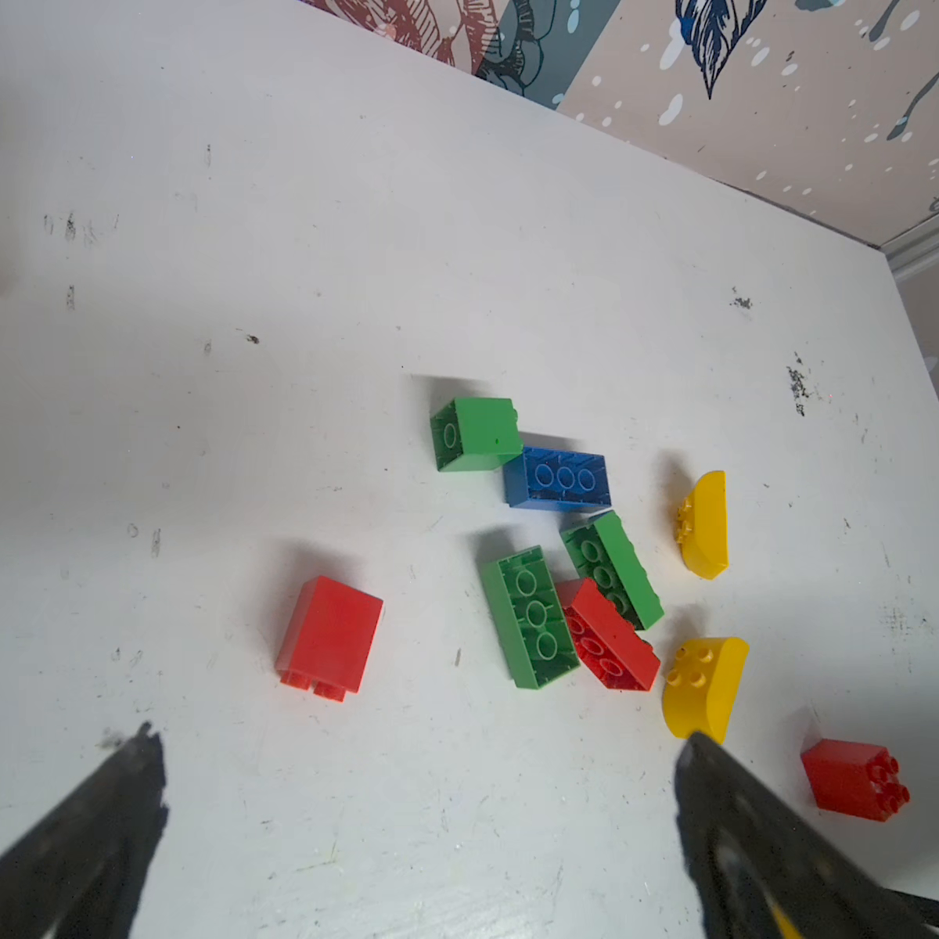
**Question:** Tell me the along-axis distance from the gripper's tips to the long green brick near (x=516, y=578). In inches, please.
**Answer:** Roughly 6.5 inches

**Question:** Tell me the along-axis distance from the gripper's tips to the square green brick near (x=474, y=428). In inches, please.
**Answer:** Roughly 8.0 inches

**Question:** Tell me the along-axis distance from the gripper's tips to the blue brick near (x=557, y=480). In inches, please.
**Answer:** Roughly 8.4 inches

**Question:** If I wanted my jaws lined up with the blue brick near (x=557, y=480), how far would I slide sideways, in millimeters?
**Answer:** Right 85 millimeters

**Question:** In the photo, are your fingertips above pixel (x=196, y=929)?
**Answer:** Yep

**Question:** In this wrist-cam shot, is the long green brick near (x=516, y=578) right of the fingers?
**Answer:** Yep

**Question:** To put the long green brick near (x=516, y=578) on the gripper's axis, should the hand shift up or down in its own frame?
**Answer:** Down

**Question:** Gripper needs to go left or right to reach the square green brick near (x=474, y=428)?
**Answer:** Right

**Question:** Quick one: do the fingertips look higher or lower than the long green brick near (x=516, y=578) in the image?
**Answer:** Lower

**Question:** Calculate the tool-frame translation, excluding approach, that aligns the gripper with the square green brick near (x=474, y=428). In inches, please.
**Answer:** Right 1.3 inches; down 1.1 inches

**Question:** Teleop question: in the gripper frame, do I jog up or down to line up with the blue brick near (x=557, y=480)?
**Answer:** Down

